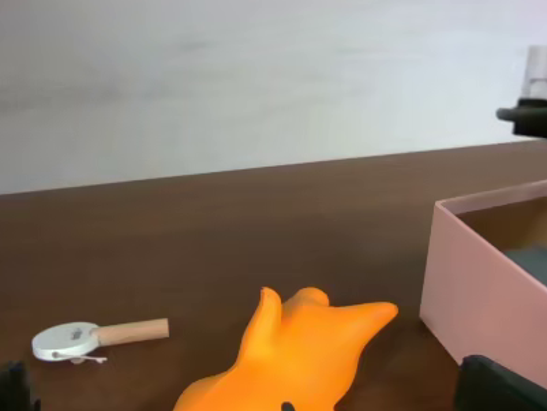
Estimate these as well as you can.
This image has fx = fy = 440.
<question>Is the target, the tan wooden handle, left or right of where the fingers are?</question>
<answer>left</answer>
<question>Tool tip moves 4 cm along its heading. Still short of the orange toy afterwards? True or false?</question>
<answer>true</answer>
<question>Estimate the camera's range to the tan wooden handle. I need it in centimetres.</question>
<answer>~34.1 cm</answer>
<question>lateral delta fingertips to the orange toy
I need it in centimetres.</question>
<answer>0.2 cm right</answer>
